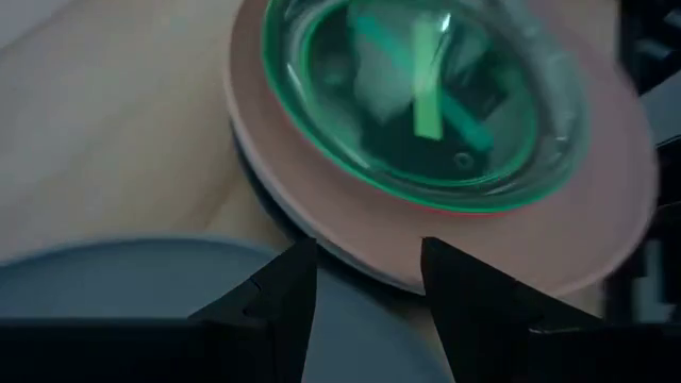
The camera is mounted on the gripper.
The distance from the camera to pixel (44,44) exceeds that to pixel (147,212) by 1 in.
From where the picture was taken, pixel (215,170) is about 7 in away.
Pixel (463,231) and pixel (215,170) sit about 5 in from each other.
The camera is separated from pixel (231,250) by 6 in.
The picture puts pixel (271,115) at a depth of 5 in.
